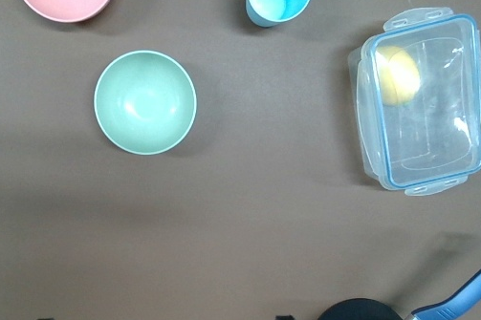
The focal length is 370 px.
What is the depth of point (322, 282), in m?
0.60
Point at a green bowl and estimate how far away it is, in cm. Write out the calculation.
Location: (145, 94)
Endpoints: (145, 51), (145, 154)
Span in pixels = 154 - 51 = 103 px
True span ≈ 13.5 cm
Distance = focal length · true span / span in pixels = 370 · 13.5 / 103 = 48.5 cm
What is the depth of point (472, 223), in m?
0.57
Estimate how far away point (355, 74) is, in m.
0.51
